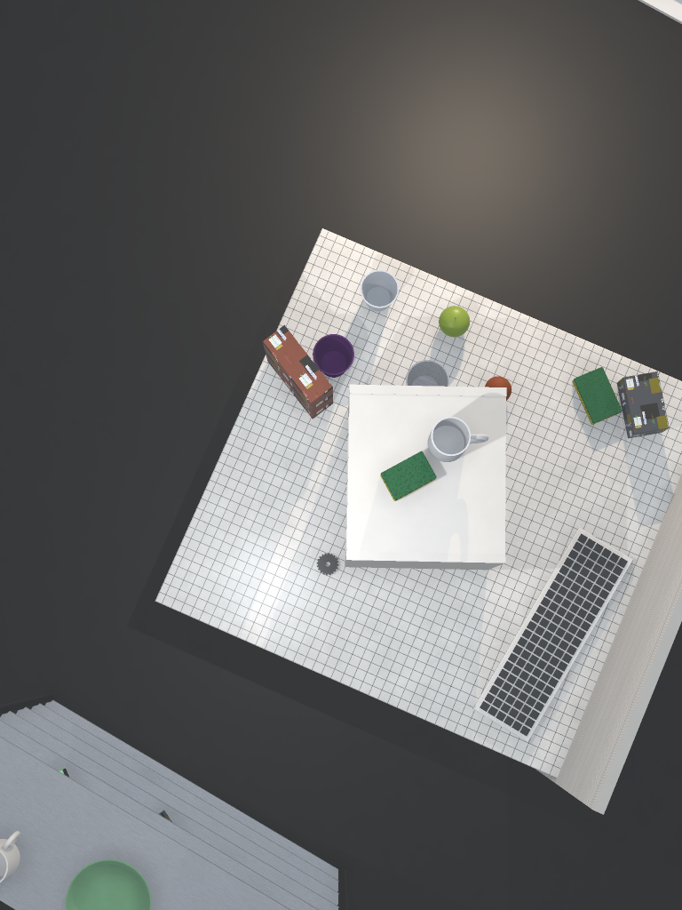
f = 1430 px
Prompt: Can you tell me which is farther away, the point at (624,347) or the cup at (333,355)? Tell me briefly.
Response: Farther: the point at (624,347)

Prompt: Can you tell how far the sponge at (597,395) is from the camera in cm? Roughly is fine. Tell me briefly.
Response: 298 centimeters, roughly.

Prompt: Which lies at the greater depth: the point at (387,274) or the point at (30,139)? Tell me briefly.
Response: Probably the point at (30,139).

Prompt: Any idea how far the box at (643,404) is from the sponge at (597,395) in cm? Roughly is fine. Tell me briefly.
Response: About 10 centimeters apart.

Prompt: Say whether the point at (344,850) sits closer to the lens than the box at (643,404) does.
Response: no

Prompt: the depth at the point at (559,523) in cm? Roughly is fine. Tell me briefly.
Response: Close to 297 centimeters.

